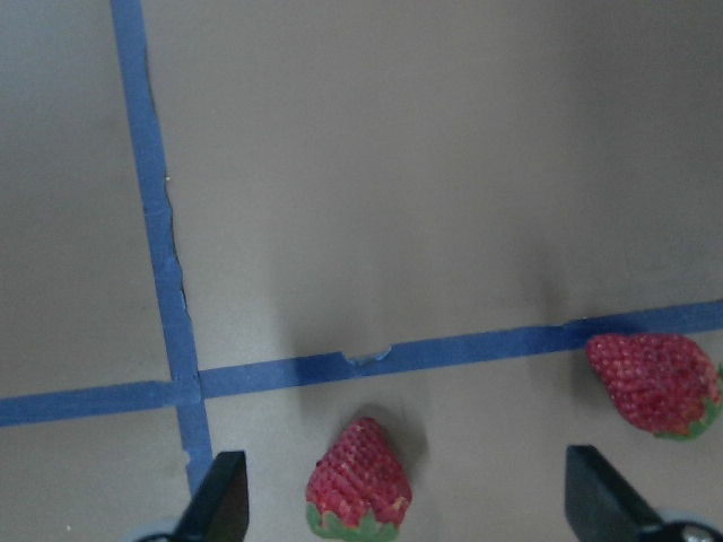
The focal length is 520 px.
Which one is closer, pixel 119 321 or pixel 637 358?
pixel 637 358

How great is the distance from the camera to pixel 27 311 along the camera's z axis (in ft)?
0.583

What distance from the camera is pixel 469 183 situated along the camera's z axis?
17.1 cm

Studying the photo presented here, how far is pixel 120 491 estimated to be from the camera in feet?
0.597

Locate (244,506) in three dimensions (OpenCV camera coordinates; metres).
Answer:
(-0.033, 0.064, 0.144)

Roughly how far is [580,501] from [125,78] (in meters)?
0.186

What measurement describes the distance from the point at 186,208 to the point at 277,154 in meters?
0.035

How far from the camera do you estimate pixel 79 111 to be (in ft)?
0.566

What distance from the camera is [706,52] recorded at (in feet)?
0.545

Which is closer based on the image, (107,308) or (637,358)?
(637,358)

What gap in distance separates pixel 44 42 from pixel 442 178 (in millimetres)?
138

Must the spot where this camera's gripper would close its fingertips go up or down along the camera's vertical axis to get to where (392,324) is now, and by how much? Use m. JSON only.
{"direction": "up", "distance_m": 0.040}

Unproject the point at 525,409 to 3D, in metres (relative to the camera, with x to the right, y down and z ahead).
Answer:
(0.055, 0.046, 0.176)

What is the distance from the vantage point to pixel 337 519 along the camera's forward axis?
0.494ft

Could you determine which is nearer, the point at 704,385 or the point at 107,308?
the point at 704,385

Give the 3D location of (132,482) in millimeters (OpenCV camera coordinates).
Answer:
(-80, 73, 181)

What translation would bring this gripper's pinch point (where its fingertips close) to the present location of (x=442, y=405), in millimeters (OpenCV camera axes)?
(14, -13, 17)

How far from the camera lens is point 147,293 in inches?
6.94

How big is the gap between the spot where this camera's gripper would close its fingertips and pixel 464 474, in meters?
0.031

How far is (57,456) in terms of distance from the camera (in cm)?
18.1

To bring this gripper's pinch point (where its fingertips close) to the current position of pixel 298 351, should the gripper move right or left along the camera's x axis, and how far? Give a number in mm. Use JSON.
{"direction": "left", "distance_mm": 34}

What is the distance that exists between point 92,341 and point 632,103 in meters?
0.195

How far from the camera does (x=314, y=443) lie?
0.179m

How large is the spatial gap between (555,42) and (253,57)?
9.7 cm

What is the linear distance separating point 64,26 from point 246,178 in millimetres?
77
